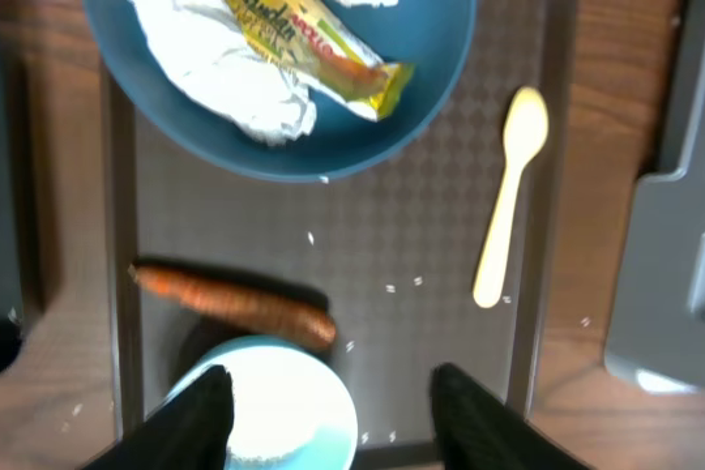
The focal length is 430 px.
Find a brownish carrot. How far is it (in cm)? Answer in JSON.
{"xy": [251, 308], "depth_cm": 25.9}
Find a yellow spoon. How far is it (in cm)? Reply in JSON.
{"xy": [526, 123], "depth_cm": 29.9}
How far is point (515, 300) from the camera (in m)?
0.327
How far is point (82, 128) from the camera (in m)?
0.244
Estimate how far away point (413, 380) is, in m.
0.318
